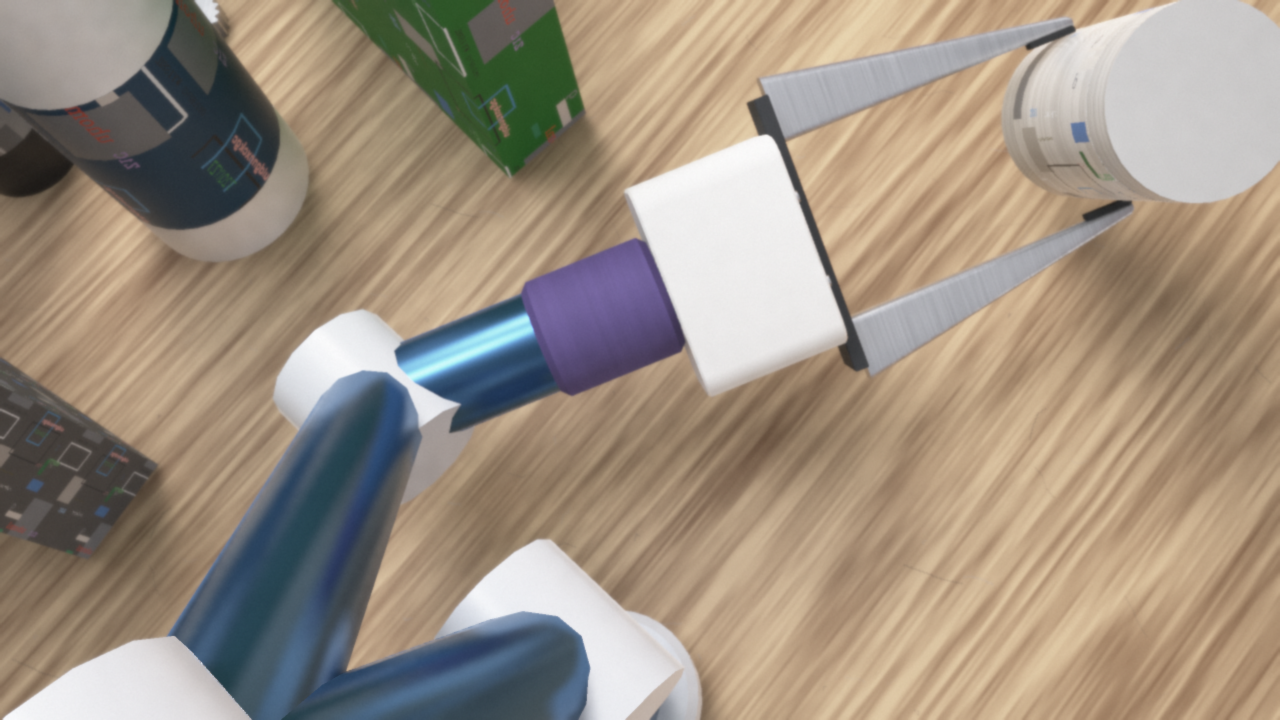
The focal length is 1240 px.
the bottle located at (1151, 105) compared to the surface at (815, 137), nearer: bottle located at (1151, 105)
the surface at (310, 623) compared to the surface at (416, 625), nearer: surface at (310, 623)
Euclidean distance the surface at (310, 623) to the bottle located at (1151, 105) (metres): 0.32
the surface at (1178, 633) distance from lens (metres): 0.53
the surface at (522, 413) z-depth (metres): 0.59
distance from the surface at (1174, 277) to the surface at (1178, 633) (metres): 0.17
